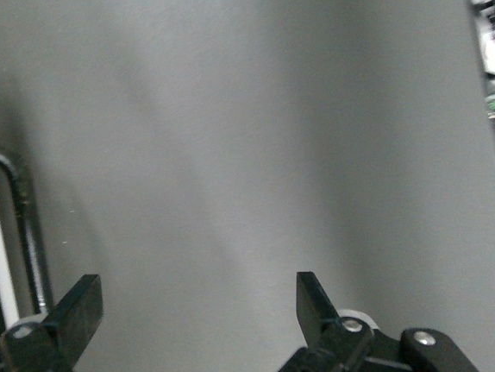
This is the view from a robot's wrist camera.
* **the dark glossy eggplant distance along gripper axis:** not in the image
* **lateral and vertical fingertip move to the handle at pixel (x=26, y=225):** left 9.3 centimetres, up 3.1 centimetres
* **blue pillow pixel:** not in frame
